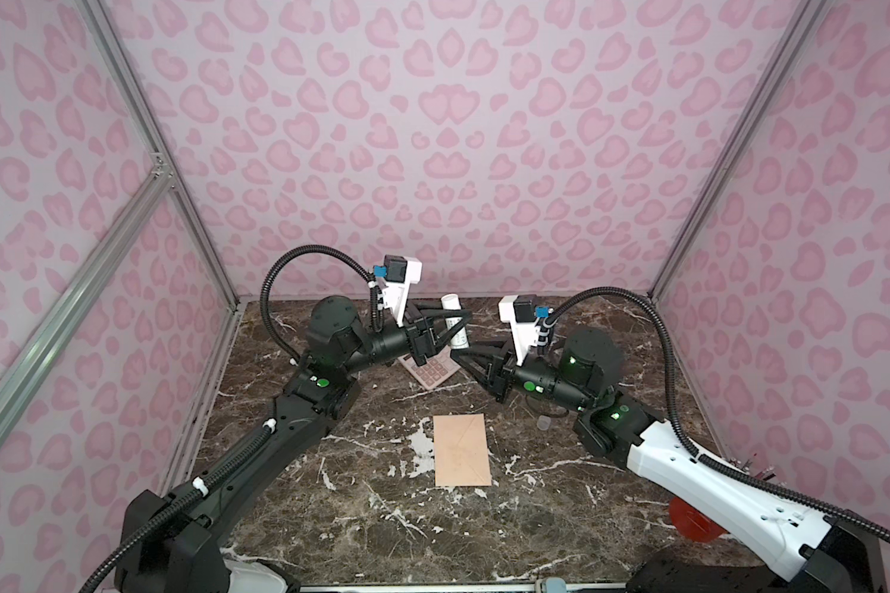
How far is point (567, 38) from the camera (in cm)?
80.7
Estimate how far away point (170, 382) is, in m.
1.00
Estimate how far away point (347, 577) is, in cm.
79.1
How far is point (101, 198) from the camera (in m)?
0.79
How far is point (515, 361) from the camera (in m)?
0.61
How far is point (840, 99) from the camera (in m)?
0.73
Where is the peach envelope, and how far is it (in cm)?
(462, 452), 93.5 cm
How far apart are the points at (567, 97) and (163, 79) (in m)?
0.78
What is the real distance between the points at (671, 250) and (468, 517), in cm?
84.6
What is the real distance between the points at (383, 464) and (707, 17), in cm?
101.6
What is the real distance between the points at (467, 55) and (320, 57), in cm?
27.3
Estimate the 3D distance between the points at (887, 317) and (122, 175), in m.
1.31
